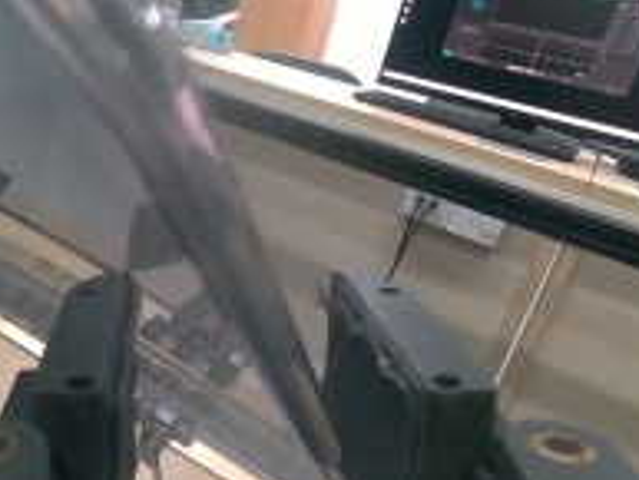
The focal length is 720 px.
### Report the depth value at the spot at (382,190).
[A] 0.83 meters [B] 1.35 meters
B

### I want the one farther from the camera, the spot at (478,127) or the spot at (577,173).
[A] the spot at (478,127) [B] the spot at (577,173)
A

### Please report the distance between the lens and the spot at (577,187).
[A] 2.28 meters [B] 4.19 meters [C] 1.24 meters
C

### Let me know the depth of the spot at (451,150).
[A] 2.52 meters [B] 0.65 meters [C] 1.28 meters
C

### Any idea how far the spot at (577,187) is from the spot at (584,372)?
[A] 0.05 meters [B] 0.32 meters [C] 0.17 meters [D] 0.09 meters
B

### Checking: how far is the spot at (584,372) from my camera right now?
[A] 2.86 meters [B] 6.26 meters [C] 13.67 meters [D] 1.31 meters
D

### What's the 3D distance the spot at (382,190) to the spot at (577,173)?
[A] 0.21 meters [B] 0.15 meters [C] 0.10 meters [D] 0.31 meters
D

